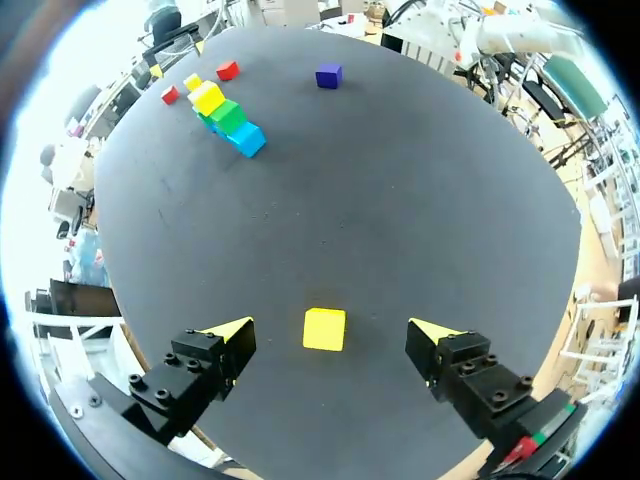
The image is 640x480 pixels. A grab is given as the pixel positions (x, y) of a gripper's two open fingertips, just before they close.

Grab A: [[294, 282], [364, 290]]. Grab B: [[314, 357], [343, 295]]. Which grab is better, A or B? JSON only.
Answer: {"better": "B", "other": "misses"}

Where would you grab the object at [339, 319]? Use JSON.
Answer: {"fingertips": [[296, 322], [356, 330]]}

